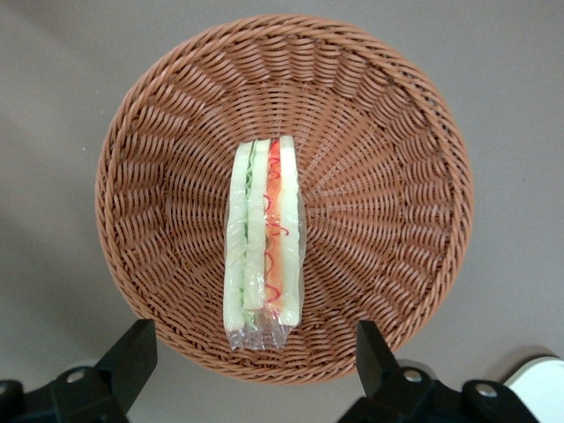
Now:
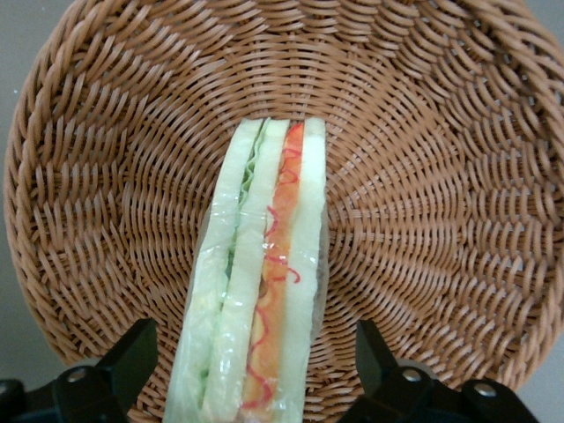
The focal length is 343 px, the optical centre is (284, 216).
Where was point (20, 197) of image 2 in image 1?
[107, 215]
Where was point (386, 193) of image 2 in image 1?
[342, 176]
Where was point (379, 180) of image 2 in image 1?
[336, 168]
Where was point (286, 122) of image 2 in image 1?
[268, 140]
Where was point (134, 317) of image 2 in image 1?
[185, 291]
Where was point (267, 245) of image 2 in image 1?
[266, 216]
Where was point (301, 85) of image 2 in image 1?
[274, 115]
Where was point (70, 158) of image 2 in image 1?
[131, 186]
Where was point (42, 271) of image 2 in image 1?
[124, 263]
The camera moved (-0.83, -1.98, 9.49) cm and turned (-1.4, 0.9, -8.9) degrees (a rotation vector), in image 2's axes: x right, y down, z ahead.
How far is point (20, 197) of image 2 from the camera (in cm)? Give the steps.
Same point in image 1: (107, 215)
Lens distortion: small
With the camera's turn undone = (107, 215) rotated by (1.4, -0.9, 8.9) degrees = (103, 179)
Disparity in x = 103 − 20 = 83 px
Pixels from centre = 103 − 284 = -181 px
Depth = (focal length × move right − pixels from centre × move ahead) / disparity = (343 × (-0.83) − (-181) × 9.49) / 83 = (-284.69 − (-1717.69)) / 83 = 1433 / 83 = 17.3 cm
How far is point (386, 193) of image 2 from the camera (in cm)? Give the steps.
Same point in image 1: (342, 176)
Lens distortion: small
With the camera's turn undone = (342, 176) rotated by (1.4, -0.9, 8.9) degrees = (343, 177)
Disparity in x = 343 − 386 = -43 px
Pixels from centre = 343 − 284 = 59 px
Depth = (focal length × move right − pixels from centre × move ahead) / disparity = (343 × (-0.83) − 59 × 9.49) / (-43) = (-284.69 − 559.91) / (-43) = -844.6 / (-43) = 19.6 cm
